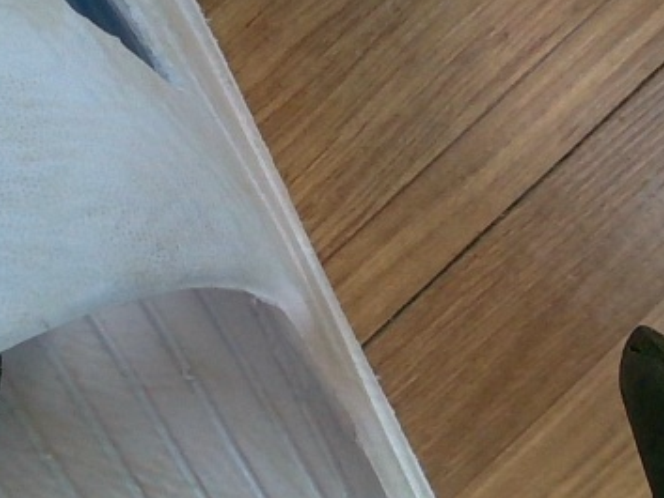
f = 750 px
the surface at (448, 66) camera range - 5.4 inches.
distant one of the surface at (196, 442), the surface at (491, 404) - The surface at (491, 404).
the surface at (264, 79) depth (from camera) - 5.1 inches.
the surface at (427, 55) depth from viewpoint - 5.4 inches.
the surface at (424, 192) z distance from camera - 5.5 inches.
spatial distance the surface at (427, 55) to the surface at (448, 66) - 0.2 inches.
